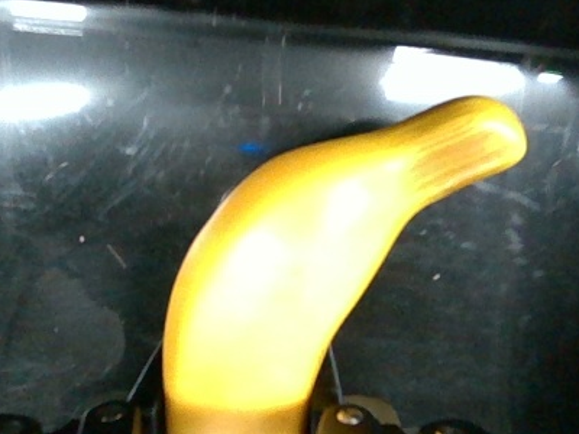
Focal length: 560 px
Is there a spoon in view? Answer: No, there isn't one
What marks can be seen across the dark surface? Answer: Light scratches and specks
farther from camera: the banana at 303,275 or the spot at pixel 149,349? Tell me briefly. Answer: That would be the spot at pixel 149,349.
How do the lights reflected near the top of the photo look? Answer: Bright, white and overexposed
